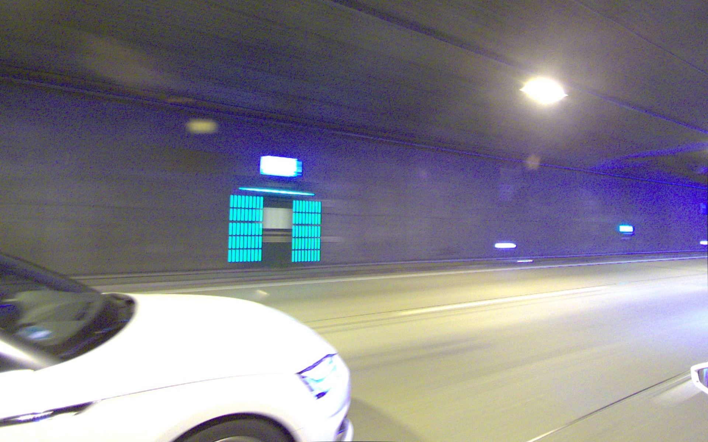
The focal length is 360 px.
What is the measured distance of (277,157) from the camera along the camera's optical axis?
10.3 meters

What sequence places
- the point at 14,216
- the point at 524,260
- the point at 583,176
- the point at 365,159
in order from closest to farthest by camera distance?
the point at 14,216 < the point at 365,159 < the point at 524,260 < the point at 583,176

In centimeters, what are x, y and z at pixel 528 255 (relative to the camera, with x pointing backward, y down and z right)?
(-1552, 131, 734)

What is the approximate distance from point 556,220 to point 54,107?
748 inches

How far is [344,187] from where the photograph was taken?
1173 centimetres

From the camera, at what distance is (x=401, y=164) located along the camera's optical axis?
1288 centimetres

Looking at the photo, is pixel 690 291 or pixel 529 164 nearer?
pixel 690 291

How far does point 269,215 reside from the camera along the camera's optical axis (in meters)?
10.6

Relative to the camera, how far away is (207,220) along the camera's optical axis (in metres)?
9.60

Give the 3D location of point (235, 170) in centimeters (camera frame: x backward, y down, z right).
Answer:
(-997, -140, -332)

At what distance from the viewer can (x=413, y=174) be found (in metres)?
13.2

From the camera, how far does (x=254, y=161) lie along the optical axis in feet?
33.7

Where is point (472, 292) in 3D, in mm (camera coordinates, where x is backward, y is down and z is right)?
(-7768, 1421, 2484)

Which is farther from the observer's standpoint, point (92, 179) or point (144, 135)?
point (144, 135)

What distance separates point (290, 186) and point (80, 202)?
5.00 m

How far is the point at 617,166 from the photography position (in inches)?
801

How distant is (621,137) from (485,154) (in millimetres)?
5186

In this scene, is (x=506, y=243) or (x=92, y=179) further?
(x=506, y=243)

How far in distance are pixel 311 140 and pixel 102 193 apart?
5.56 metres

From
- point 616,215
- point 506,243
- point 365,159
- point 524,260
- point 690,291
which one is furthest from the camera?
point 616,215

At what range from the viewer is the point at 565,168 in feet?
58.6

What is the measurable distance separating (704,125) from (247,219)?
51.7 ft

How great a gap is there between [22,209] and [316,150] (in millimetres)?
7066
